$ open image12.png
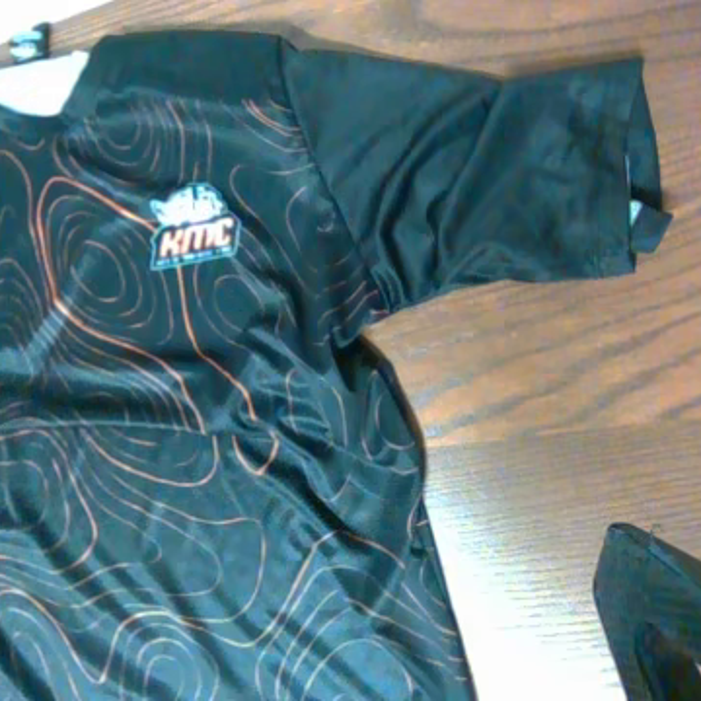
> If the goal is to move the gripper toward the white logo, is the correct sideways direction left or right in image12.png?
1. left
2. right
1
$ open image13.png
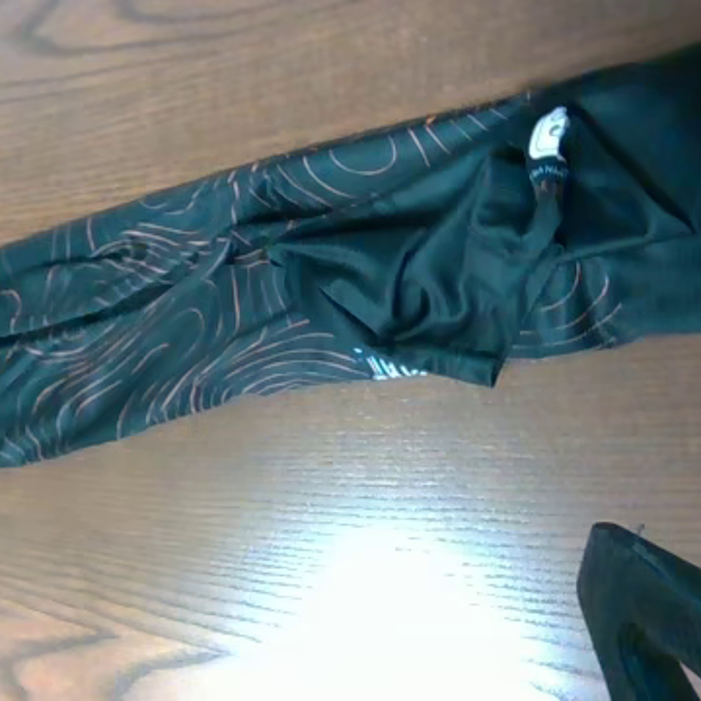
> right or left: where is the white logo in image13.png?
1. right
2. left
1
